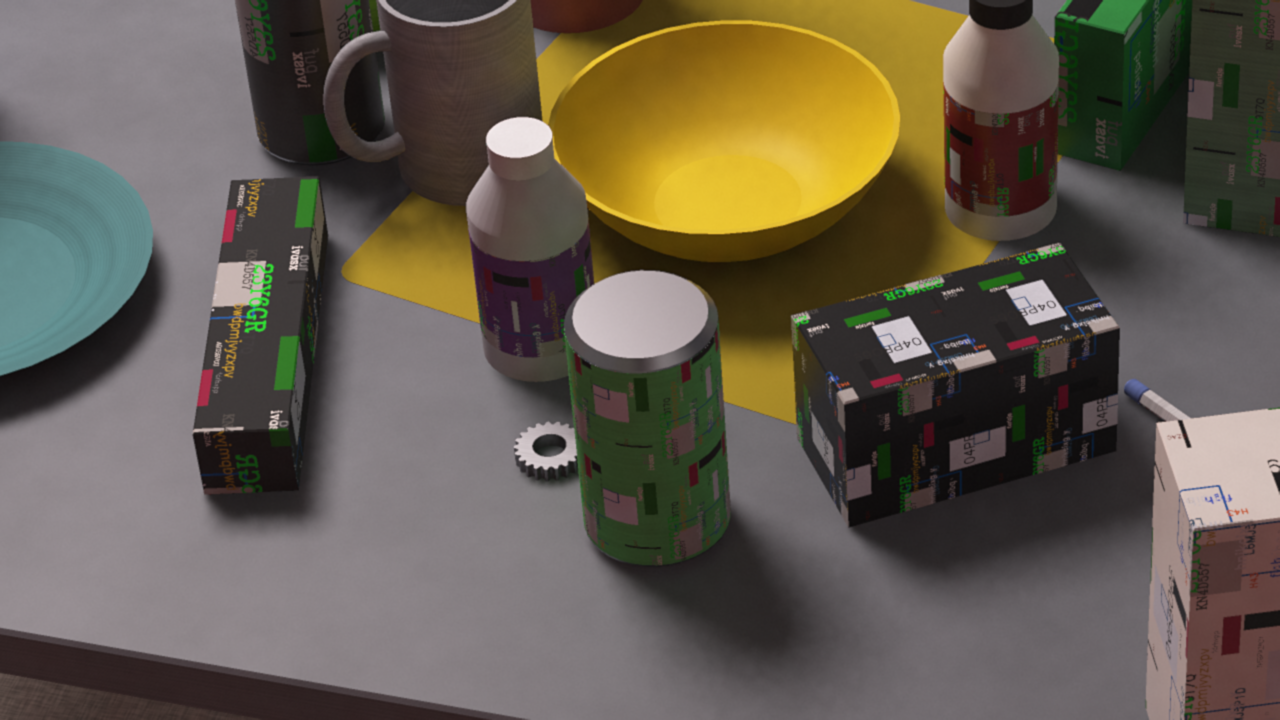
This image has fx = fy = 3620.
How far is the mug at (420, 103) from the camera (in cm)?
181.0
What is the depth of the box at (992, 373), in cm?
165.3
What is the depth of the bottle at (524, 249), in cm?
167.3
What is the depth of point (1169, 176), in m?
1.785
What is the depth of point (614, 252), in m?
1.768
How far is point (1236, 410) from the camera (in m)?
1.652
